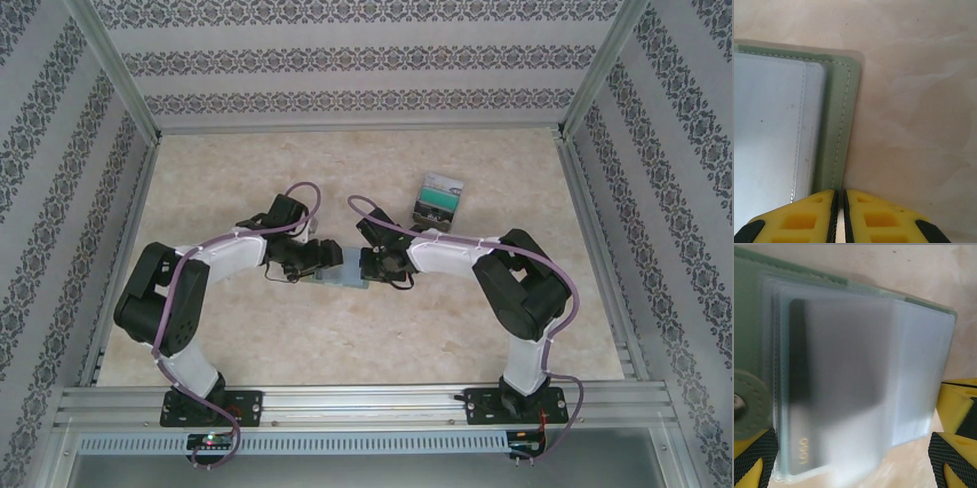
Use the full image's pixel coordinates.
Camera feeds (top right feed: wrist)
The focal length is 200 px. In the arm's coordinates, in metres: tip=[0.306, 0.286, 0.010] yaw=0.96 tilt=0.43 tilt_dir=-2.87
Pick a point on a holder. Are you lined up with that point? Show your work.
Holder: pixel (839, 127)
Where the gripper would land: (840, 199)
Offset right in the image ≈ 0.000 m
Offset up in the image ≈ 0.035 m
Image right, in the arm's axes = (cos(yaw), sin(yaw)) = (cos(0.96), sin(0.96)) = (0.574, 0.819)
Image up, in the arm's axes = (-sin(yaw), cos(yaw)) = (-0.819, 0.574)
Move = offset right × image right + offset up × image up = 0.000 × (0.574, 0.819) + 0.035 × (-0.819, 0.574) = (-0.029, 0.020) m
New position = tip + move = (0.306, 0.286) + (-0.029, 0.020) = (0.277, 0.306) m
Length of the move = √((-0.029)² + 0.020²) = 0.035 m
Lined up (within 0.02 m)? 0.035 ≥ 0.02, so no
